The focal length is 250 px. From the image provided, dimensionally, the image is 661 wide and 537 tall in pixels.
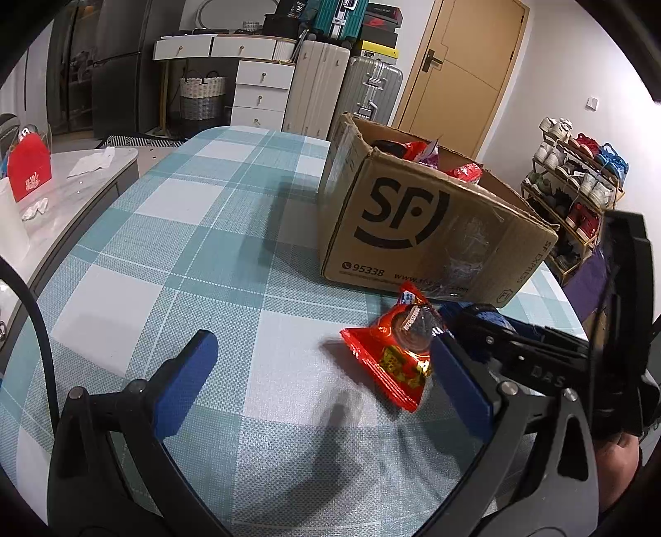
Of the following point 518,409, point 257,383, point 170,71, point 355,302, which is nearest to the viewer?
point 518,409

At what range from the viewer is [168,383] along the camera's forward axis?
6.4 cm

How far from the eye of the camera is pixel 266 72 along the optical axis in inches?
56.26

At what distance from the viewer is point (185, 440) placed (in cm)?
9.9

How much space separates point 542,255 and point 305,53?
1851 mm

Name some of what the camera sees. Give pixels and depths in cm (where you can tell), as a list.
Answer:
- box (414,231): 18.0 cm
- red packet (391,359): 15.1 cm
- shoe rack (578,185)
- grey side table (84,195)

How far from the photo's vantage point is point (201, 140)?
393mm

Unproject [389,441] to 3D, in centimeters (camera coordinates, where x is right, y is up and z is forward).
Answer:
(4.2, -11.6, 12.8)

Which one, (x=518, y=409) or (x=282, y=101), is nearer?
(x=518, y=409)

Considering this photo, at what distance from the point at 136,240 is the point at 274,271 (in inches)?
5.46

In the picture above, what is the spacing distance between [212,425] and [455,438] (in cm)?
16.6

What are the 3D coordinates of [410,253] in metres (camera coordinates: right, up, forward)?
(0.067, 0.006, 0.192)

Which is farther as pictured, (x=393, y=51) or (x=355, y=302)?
(x=393, y=51)

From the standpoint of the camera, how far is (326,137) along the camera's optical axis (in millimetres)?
1793

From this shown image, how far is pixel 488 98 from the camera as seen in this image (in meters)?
2.002

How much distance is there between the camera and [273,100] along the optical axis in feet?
5.256

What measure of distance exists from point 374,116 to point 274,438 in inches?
76.64

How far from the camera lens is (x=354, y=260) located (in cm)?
19.8
